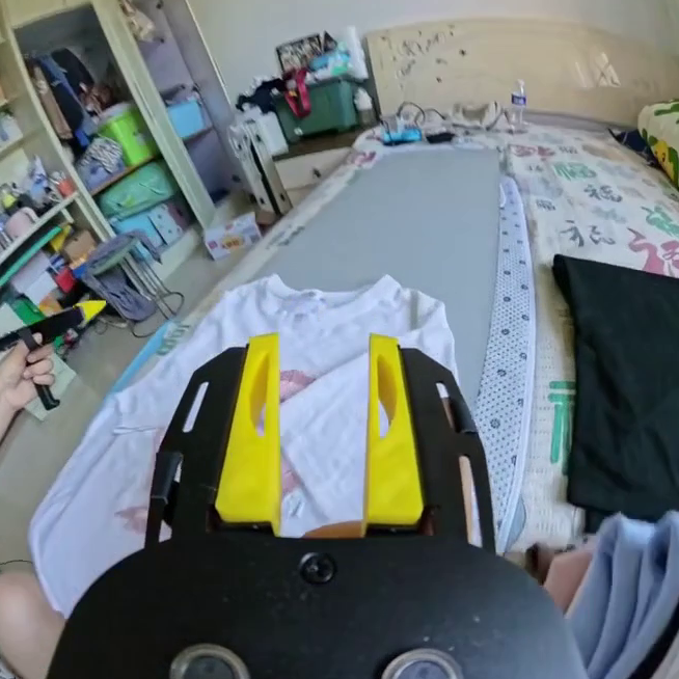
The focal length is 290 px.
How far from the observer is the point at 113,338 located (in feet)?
7.84

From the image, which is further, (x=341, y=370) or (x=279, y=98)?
(x=279, y=98)

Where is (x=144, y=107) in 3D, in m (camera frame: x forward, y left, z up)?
(1.984, 1.917, 2.354)

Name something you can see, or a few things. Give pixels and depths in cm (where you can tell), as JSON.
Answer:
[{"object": "black garment", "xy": [654, 389]}, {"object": "grey mat", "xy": [415, 222], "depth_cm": 85.2}]

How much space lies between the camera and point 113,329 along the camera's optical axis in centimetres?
251.3

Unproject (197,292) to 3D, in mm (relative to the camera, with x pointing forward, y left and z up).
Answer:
(2463, 1291, 438)

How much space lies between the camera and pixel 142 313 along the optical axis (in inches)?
93.41

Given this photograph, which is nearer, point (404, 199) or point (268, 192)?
point (404, 199)

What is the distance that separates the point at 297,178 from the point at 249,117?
77.1 centimetres

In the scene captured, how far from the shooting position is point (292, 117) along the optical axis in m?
2.21

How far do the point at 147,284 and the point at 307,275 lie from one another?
2.66m

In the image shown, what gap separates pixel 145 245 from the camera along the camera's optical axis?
207.9 cm

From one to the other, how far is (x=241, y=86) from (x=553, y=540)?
3.86 meters

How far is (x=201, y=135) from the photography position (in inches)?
114.54

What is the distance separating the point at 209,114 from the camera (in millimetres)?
2781

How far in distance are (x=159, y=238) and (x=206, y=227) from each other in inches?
22.57

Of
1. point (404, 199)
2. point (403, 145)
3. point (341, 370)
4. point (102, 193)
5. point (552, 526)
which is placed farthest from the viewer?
point (102, 193)

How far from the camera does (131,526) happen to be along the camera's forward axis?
1.288 feet
